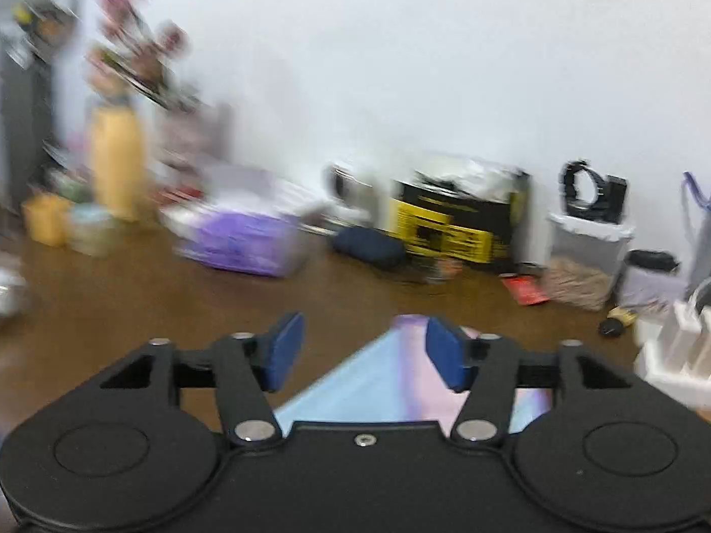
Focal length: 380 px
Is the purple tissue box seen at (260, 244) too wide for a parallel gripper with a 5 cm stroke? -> Yes
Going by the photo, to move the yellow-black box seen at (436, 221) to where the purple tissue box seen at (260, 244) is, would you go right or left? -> Left
